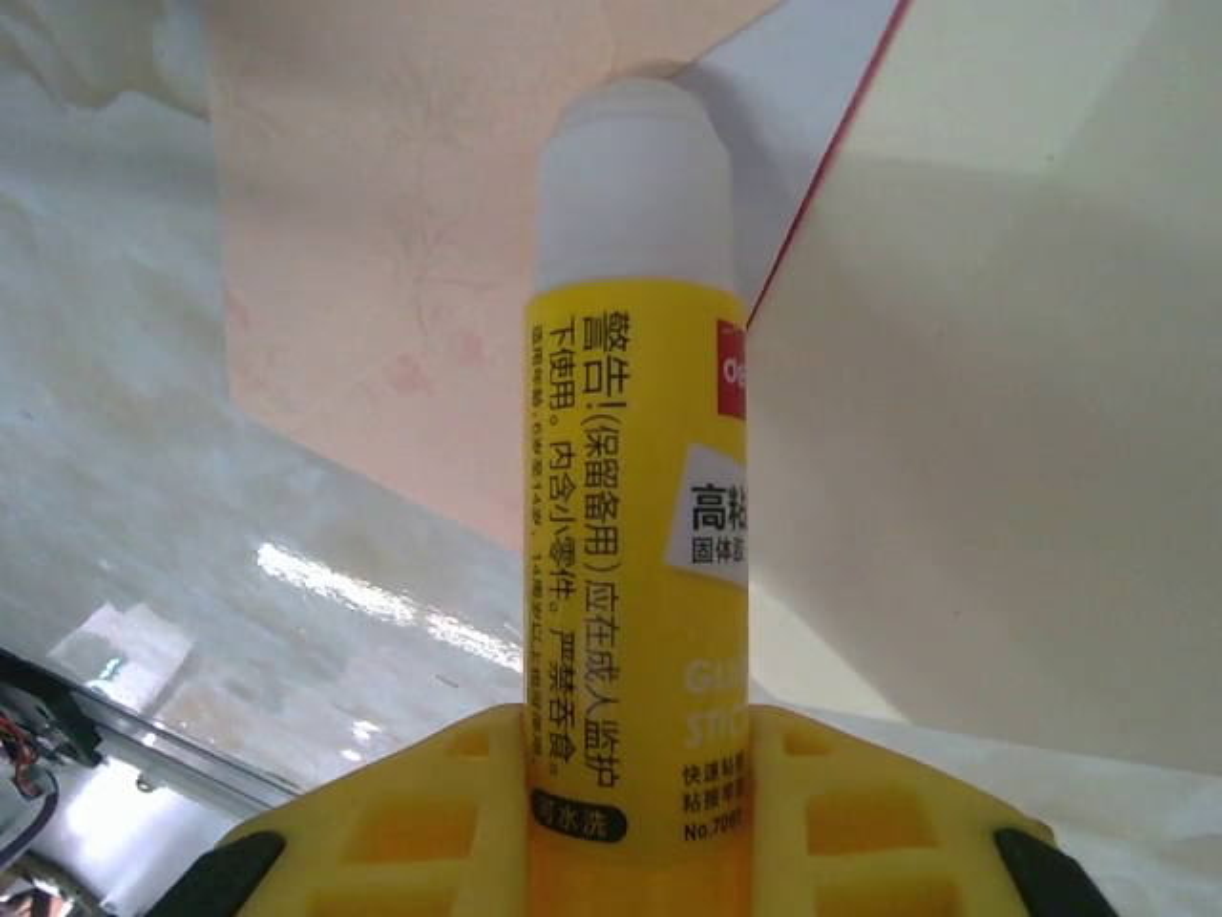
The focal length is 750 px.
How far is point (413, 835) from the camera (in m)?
0.072
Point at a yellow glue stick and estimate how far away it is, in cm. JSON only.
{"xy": [638, 763], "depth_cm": 7.3}
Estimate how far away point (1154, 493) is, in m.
0.097
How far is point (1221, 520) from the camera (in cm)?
9.6
